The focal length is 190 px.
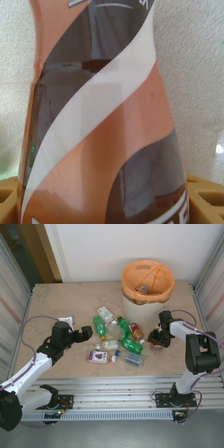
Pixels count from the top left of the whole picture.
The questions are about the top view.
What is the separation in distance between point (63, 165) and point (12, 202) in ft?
0.083

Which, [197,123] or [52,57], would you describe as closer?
[52,57]

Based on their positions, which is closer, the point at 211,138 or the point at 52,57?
the point at 52,57

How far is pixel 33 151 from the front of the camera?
0.058m

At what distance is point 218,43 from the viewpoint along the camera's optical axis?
0.071 m

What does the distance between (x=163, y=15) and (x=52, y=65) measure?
4.6 centimetres

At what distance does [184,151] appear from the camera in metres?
0.090

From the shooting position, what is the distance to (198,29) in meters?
0.071

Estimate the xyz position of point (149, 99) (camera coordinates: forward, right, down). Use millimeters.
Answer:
(60, 12, -4)

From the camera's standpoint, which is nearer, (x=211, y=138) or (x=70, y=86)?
(x=70, y=86)

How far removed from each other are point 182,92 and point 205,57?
16mm

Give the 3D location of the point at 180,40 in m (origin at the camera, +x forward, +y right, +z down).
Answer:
(0.074, 0.027, -0.028)

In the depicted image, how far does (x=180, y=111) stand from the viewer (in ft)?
0.274

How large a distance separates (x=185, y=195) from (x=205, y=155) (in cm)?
3.2

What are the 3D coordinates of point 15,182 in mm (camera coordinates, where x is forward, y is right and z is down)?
(75, -39, 29)

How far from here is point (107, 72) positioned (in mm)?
58

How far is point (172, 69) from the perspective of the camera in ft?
0.255

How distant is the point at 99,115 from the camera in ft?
0.183

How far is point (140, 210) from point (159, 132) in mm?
23

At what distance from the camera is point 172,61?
7.7cm
